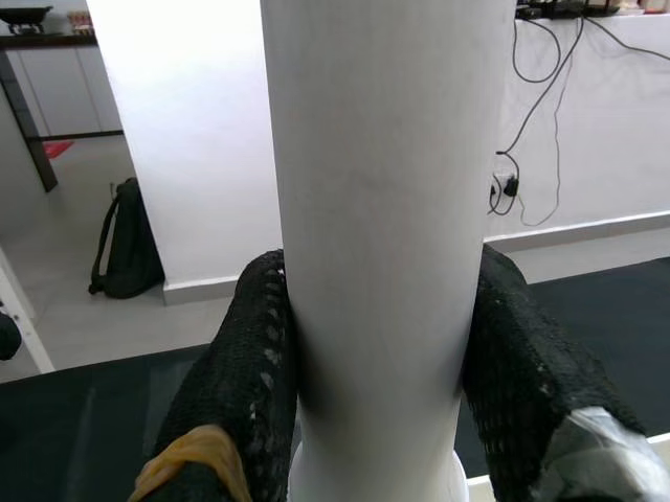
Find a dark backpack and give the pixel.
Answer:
(125, 246)

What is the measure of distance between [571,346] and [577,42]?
1488 mm

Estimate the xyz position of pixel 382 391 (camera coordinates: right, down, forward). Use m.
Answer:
(0.008, 0.024, 0.071)

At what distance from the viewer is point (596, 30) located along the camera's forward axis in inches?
48.32

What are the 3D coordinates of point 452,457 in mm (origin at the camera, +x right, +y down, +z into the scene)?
(27, 48, 96)

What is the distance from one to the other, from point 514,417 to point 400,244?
3.0 centimetres

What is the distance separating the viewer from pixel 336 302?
0.066 m

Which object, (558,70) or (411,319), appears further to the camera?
(558,70)

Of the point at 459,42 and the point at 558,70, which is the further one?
the point at 558,70

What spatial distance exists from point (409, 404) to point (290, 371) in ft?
0.070

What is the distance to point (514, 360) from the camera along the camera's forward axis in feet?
0.204

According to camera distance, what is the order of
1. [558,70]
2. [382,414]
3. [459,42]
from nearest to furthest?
[459,42] < [382,414] < [558,70]

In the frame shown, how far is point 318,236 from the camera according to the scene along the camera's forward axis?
0.063 meters

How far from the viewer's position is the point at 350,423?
0.076 meters

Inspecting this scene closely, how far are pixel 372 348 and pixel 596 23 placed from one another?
5.003 ft

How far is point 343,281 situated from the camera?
0.208 feet

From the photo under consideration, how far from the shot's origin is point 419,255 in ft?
0.199

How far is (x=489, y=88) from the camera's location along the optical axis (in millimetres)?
57
